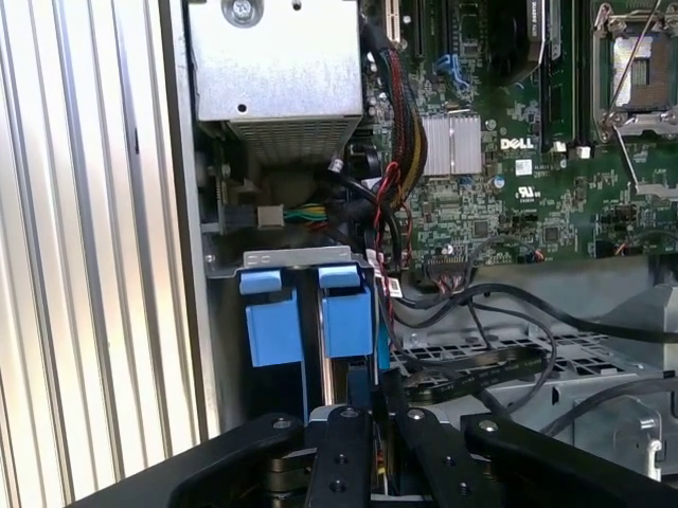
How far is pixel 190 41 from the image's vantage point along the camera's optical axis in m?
0.15

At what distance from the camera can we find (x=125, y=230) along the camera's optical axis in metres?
0.31

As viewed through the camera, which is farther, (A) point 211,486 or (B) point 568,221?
(B) point 568,221

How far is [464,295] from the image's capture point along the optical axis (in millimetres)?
322

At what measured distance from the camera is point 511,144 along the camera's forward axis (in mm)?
318

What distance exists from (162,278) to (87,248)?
2.26 inches

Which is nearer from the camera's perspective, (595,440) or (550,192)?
(595,440)

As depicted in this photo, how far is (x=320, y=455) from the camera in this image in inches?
3.53

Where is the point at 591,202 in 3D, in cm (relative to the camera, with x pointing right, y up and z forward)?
(20.3, 4.6, 33.3)

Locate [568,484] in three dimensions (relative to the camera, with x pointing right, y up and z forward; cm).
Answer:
(4.6, -4.5, 8.3)

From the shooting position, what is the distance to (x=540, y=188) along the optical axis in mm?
326

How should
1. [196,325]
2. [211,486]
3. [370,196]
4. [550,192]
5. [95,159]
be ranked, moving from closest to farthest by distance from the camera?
1. [211,486]
2. [196,325]
3. [370,196]
4. [95,159]
5. [550,192]

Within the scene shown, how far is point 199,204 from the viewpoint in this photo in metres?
0.16

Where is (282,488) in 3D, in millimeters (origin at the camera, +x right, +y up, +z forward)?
(-14, -55, 101)

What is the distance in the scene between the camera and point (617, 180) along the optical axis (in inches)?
13.14

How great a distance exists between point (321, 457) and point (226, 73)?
135 millimetres

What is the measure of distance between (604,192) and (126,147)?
1.212 feet

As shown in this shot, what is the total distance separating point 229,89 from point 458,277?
225 mm

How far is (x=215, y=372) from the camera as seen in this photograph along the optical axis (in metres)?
0.17

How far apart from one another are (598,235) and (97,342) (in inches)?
15.70

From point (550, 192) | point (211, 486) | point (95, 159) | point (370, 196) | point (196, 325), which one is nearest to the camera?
point (211, 486)

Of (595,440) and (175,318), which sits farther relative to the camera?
(175,318)

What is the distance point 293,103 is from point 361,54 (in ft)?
0.40
